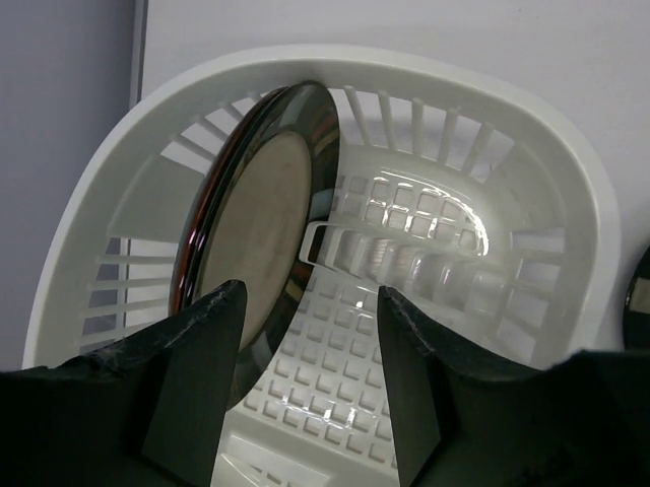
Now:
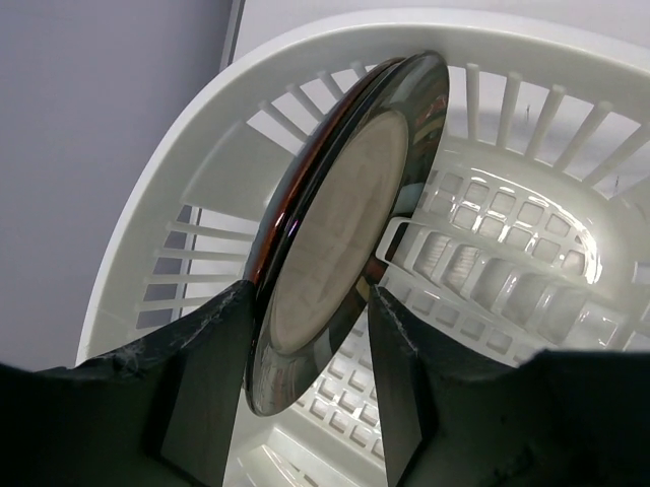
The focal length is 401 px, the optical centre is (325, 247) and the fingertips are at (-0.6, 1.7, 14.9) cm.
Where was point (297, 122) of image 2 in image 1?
[207, 147]
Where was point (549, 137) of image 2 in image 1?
[430, 136]
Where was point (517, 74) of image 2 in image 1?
[384, 91]
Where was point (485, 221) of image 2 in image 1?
[392, 215]
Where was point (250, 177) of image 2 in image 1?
[170, 203]
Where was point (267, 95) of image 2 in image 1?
[176, 128]
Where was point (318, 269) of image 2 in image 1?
[249, 278]
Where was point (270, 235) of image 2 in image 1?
[186, 252]
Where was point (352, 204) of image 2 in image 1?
[271, 216]
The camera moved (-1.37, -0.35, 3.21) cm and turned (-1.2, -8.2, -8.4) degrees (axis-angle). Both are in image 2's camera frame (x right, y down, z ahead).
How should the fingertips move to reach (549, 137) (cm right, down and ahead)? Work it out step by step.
Same point in image 1: (430, 136)
Lens distortion: small, but there's too little parallax to triangulate reliably
Depth by eye ~ 30.3 cm
Right of the camera ~ 17.2 cm
Down from the camera ~ -8.4 cm
Offset = (right, down, depth) - fingertips = (17.2, -8.4, 30.3) - (-0.6, 1.7, 14.9) = (17.8, -10.1, 15.4) cm
Between the fingers? no
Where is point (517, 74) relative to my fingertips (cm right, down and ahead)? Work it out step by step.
Same point in image 1: (384, 91)
Lens distortion: small
With the camera's turn undone = (384, 91) rotated by (1.2, 8.2, 8.4) degrees = (469, 90)
Parallax in x = 469 - 517 = -48 px
Pixels from centre = 469 - 325 = 144 px
Depth = (focal length * move right - pixels from centre * move ahead) / parallax = (401 * (-1.37) - 144 * 3.21) / (-48) = (-549.37 - 462.24) / (-48) = -1011.61 / (-48) = 21.1 cm
Right of the camera ~ 10.2 cm
Down from the camera ~ -9.2 cm
Offset = (right, down, depth) - fingertips = (10.2, -9.2, 21.1) - (-0.6, 1.7, 14.9) = (10.8, -10.9, 6.2) cm
Between the fingers? no
